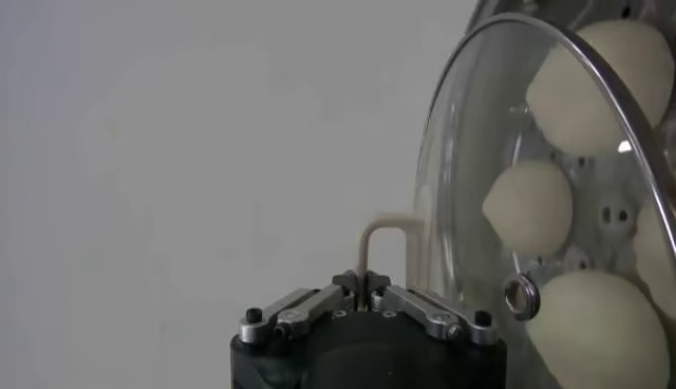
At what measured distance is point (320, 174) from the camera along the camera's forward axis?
0.56 meters

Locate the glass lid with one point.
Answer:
[465, 159]

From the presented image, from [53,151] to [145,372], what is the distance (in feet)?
1.30

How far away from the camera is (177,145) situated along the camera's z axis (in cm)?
56.9

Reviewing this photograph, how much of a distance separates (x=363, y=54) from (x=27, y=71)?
1.810ft

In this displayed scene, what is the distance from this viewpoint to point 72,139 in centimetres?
57.2

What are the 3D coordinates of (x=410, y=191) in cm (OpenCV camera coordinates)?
(11.4, -0.7, 56.5)

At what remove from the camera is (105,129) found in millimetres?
571

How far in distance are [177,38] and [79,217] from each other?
1.106 feet

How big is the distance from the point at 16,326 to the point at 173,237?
0.973ft

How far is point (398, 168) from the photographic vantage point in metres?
0.56

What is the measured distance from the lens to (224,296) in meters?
0.57

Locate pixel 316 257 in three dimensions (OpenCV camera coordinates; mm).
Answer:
(-38, 99, 561)

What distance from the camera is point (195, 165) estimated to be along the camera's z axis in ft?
1.87

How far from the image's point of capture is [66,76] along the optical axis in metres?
0.57
